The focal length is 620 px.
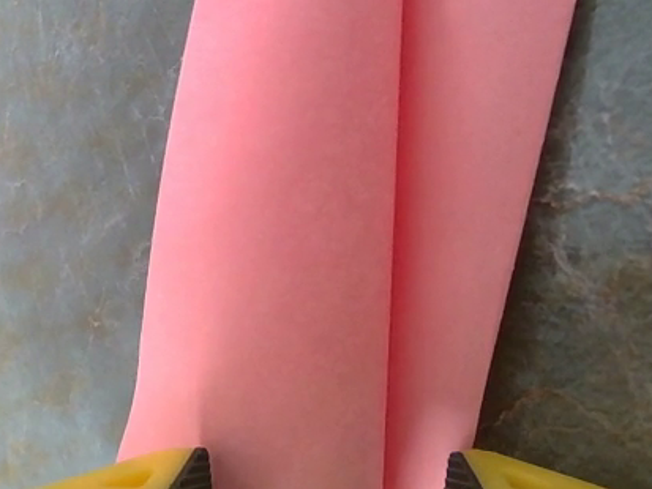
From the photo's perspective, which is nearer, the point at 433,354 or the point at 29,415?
the point at 433,354

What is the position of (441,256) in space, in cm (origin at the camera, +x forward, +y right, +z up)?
(8.7, 1.6, -0.2)

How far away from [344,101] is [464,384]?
4.4 centimetres

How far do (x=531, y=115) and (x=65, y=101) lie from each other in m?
0.194

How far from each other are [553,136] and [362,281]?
32 mm

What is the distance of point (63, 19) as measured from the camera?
0.686ft

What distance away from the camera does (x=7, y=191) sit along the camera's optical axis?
32.8cm

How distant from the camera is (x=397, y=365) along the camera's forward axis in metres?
0.094

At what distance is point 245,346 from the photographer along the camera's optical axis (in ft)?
0.304

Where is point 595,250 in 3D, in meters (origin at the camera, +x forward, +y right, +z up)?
(0.077, 0.034, -0.001)

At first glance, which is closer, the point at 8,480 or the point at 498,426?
the point at 498,426

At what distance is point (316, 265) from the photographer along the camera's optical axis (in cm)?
8.7

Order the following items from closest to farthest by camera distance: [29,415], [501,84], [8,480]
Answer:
[501,84] → [29,415] → [8,480]

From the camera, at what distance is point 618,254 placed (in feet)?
0.246

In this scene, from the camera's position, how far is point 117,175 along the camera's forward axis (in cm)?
19.8

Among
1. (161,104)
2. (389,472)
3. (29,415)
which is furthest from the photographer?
(29,415)

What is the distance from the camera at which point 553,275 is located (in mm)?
82

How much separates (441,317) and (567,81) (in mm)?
36

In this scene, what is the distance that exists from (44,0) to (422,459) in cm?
20.9

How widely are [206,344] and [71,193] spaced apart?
0.551ft

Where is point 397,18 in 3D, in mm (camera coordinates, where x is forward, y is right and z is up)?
(82, 9, 30)

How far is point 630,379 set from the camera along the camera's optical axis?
77 mm

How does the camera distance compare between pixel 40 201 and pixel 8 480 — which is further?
pixel 8 480
